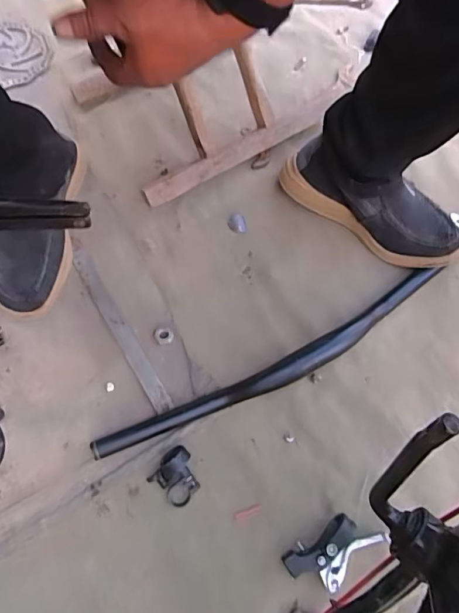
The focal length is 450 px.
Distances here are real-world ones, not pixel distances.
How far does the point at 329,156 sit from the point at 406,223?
132mm

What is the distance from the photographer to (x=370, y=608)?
1.185 feet

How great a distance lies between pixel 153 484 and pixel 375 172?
0.434 metres

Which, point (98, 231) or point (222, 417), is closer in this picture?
point (222, 417)

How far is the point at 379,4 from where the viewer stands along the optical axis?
32.21 inches

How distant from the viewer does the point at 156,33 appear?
342 mm

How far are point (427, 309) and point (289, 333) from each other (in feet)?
0.621

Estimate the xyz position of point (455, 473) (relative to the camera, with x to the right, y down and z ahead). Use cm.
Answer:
(25.7, 19.0, 51.6)

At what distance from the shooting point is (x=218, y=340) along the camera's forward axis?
57.2 cm

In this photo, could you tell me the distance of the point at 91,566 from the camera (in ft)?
1.555

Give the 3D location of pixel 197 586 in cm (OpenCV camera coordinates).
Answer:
(-3.3, 28.6, 46.4)

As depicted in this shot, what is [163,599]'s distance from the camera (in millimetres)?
460

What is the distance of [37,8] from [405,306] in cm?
85.4

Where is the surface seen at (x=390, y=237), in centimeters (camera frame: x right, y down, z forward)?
(21.1, -9.1, 59.6)

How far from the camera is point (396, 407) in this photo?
54.8 cm

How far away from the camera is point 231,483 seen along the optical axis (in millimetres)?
509

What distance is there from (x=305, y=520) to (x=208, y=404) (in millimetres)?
163

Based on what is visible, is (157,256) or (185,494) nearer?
(185,494)

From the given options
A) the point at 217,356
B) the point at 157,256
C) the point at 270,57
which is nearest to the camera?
the point at 217,356

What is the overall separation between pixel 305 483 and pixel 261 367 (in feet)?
0.456

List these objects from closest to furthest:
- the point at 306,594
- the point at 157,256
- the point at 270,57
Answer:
the point at 306,594
the point at 157,256
the point at 270,57

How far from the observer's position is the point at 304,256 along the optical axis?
24.39 inches

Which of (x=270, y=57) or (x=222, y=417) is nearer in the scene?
(x=222, y=417)
